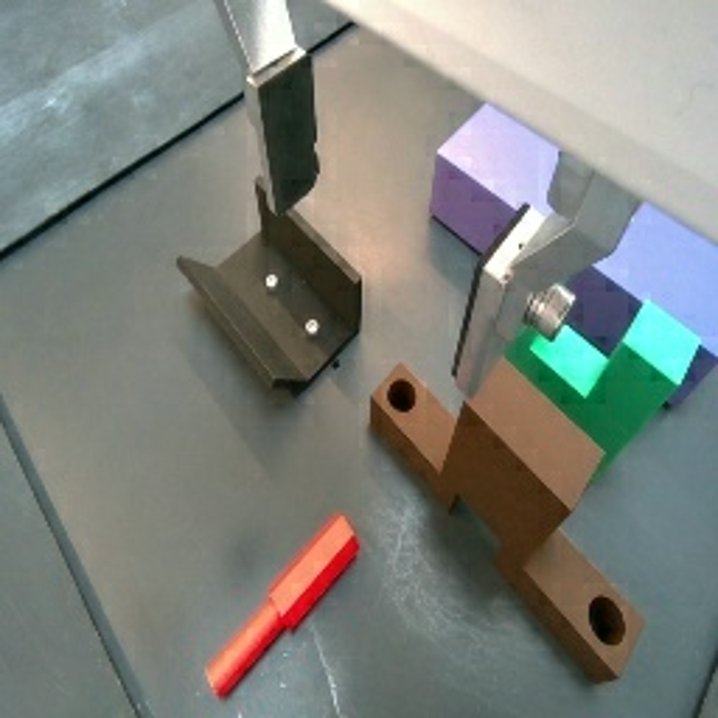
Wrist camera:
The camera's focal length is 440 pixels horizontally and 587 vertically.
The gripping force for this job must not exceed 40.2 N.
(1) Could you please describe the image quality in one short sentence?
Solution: The image is well lit but slightly soft and low in resolution.
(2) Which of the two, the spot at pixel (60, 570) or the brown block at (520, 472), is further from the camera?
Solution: the spot at pixel (60, 570)
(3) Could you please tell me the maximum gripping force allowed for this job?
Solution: 40.2 N
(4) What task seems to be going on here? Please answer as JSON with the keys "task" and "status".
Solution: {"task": "picking up or assembling coloured parts on a dark surface", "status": "no part clearly held"}
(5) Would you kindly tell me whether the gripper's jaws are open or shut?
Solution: They are open.
